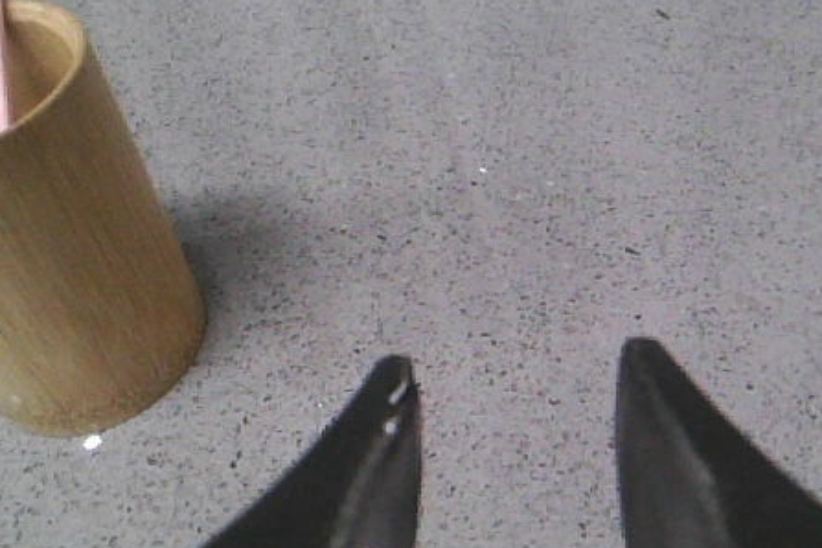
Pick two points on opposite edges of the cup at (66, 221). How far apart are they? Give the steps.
True size ~ 14.4 cm
Opposite edges: (66, 10), (66, 434)
Size in the image = 434 - 10 = 424 px
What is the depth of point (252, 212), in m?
0.394
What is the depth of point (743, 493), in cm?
7.7
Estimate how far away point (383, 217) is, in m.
0.389
